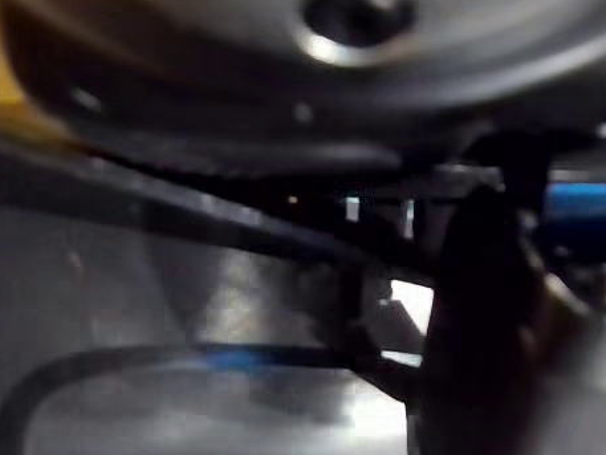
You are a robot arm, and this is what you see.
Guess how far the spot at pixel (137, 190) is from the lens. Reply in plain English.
3 inches, roughly.
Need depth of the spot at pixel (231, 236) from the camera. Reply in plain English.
Its depth is about 4 inches.
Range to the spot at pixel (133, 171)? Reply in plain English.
3 inches.
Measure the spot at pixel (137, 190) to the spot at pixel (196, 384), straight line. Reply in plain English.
Somewhere around 2 inches.
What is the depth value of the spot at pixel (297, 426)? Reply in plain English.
Around 4 inches.
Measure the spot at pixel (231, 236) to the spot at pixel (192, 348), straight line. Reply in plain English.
It comes to 1 inch.
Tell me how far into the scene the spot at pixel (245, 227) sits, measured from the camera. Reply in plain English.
The depth is 4 inches.
